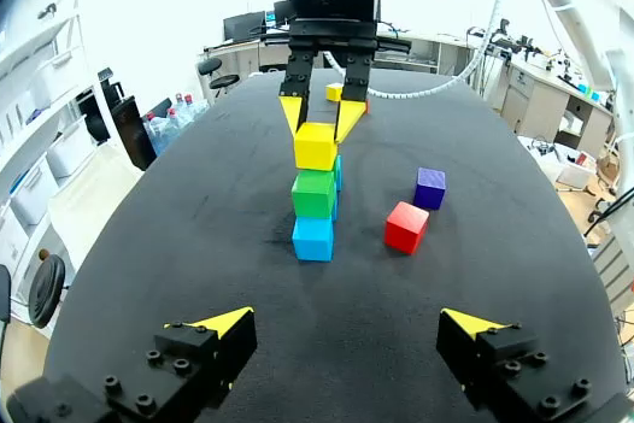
### Suppose the green cube at pixel column 313, row 191 and the purple cube at pixel column 432, row 181 swapped spots. In the image, which side of the purple cube at pixel column 432, row 181 would the green cube at pixel column 313, row 191 then be on: right or left?
Right.

### If the yellow cube at pixel column 313, row 141 and the purple cube at pixel column 432, row 181 swapped places, would the yellow cube at pixel column 313, row 141 end up farther right in the picture?
Yes.

